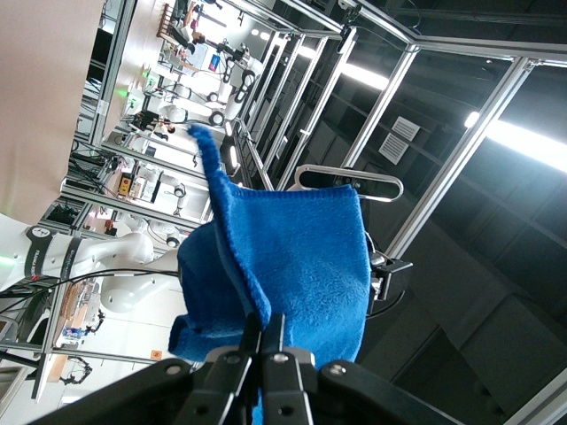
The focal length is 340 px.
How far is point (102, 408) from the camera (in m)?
0.09
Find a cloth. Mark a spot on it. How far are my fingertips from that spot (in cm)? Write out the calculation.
Where the fingertips would meet: at (264, 346), depth ≈ 16.4 cm
Cloth: at (286, 252), depth ≈ 17.2 cm
Forward = object depth - fingertip depth = 17.2 - 16.4 = 0.8 cm
Right of the fingertips ≈ 1.0 cm
Down from the fingertips ≈ -4.4 cm
Straight-line distance = √(forward² + right² + down²) = √(0.8² + 1.0² + (-4.4)²) = 4.6 cm
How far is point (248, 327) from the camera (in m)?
0.14
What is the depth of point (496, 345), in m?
2.07
